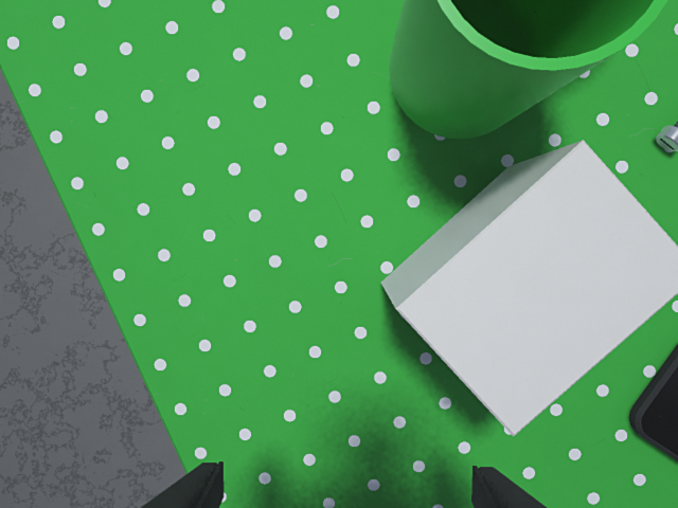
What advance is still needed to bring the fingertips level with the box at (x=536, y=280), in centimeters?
2.9 cm.
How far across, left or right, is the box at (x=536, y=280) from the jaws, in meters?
Right 0.060 m.
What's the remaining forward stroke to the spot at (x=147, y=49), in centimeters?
11.0 cm.
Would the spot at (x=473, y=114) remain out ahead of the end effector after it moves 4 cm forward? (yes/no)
Yes.
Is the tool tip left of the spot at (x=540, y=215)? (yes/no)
Yes.
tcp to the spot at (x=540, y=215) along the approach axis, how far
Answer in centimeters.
3.0 cm.
